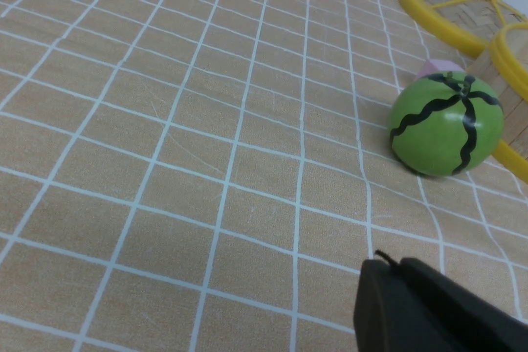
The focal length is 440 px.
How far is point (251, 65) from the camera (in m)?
0.378
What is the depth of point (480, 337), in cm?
8.3
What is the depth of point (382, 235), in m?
0.281
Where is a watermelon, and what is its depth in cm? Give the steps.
Position in the image: (446, 119)
Endpoints: (430, 74), (460, 172)
Size in pixels = √((460 − 430)² + (172 − 74)²) = 102 px
Physical size ≈ 7.2 cm
Distance = focal length × physical size ÷ size in pixels = 440 × 7.2 ÷ 102 = 31.1 cm
